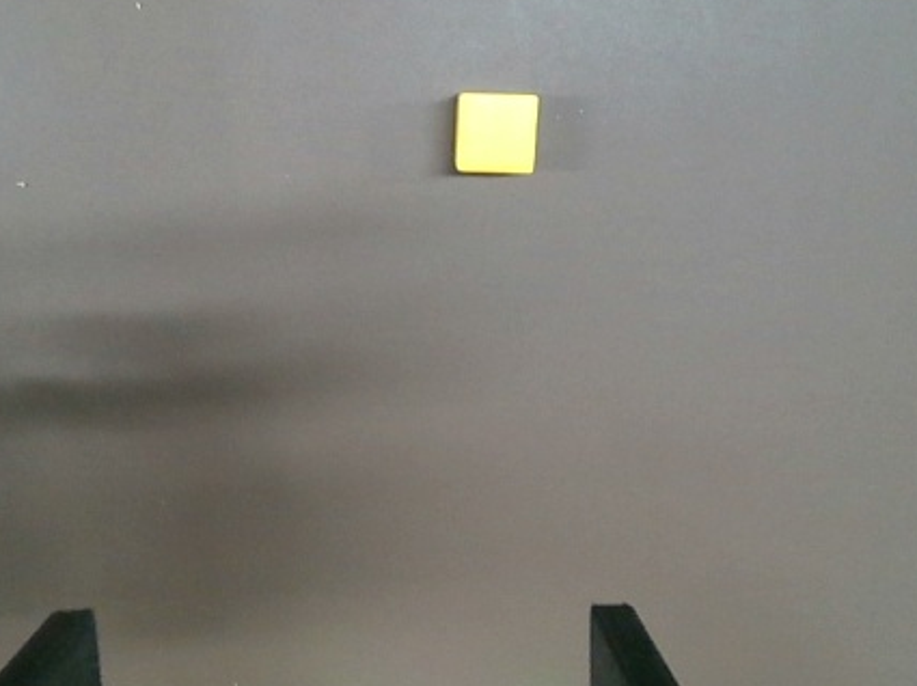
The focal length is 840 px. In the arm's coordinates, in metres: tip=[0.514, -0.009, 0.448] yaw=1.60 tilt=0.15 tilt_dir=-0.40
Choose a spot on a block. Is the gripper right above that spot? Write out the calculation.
Block: pixel (497, 132)
Where the gripper would land: (417, 242)
Gap right in the image ≈ 0.053 m
Gap up in the image ≈ 0.078 m
Image right, in the arm's axes = (cos(yaw), sin(yaw)) = (cos(1.60), sin(1.60)) = (-0.029, 1.000)
Image up, in the arm's axes = (-sin(yaw), cos(yaw)) = (-1.000, -0.029)
Move = gap right · image right + gap up · image up = 0.053 · (-0.029, 1.000) + 0.078 · (-1.000, -0.029) = (-0.080, 0.051) m
New position = tip + move = (0.514, -0.009) + (-0.080, 0.051) = (0.434, 0.042) m
Length of the move = √((-0.080)² + 0.051²) = 0.095 m
Lined up (within 0.02 m)? 0.095 ≥ 0.02, so no
